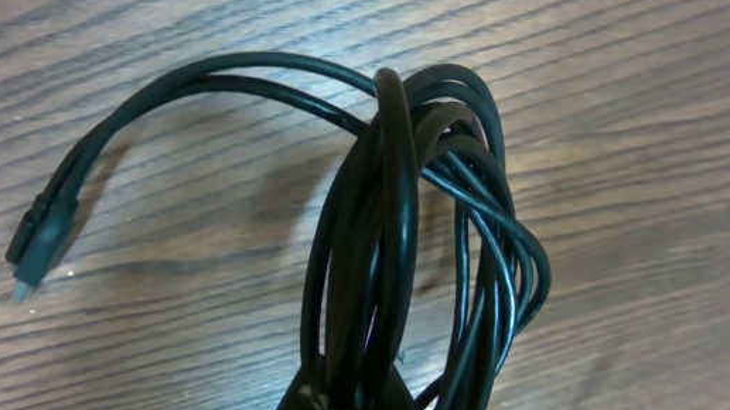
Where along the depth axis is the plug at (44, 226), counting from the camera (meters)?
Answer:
0.165 m.
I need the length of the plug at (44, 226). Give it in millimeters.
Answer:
41 mm.
